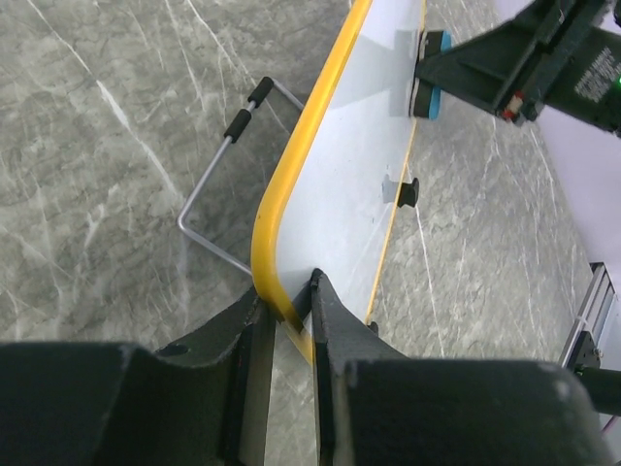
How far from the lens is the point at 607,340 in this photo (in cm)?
69.3

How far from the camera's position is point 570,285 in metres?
0.631

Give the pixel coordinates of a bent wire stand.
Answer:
(200,187)

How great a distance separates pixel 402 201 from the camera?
15.01 inches

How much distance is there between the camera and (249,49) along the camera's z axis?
1.003 feet

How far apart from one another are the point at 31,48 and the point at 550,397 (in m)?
0.282

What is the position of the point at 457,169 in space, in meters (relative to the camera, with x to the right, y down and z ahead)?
(0.184, -0.082, 0.469)

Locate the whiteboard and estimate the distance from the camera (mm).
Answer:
(359, 165), 196 mm

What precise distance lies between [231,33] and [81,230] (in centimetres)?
18.9

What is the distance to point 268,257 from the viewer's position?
111mm

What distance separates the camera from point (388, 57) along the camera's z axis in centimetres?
22.2

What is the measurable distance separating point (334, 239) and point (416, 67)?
0.219 meters

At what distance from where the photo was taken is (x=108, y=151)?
0.758ft

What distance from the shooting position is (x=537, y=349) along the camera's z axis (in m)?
0.528

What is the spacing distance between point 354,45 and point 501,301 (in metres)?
0.433

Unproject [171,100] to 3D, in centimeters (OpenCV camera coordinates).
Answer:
(-9.5, -9.3, 26.0)

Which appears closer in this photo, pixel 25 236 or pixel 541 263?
pixel 25 236

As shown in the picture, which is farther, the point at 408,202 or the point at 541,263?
the point at 541,263
